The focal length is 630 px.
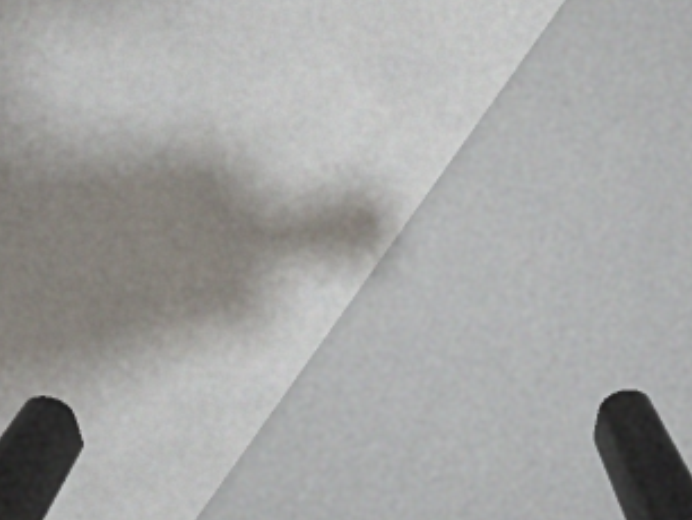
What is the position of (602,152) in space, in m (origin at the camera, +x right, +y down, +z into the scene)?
(0.099, -0.041, 0.238)

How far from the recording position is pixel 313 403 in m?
0.259

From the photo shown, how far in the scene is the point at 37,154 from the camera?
0.760 feet

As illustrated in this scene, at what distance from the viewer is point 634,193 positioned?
0.242 metres

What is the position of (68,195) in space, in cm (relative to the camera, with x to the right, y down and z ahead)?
(-10.0, -2.3, 23.5)

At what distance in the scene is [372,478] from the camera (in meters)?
0.268

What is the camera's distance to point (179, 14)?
8.72 inches

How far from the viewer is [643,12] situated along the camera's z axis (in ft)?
0.742

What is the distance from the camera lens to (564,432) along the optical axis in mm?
265

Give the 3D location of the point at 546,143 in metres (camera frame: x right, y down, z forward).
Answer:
(0.076, -0.044, 0.237)

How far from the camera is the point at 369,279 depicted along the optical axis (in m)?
0.247

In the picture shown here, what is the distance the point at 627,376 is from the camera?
0.853 ft
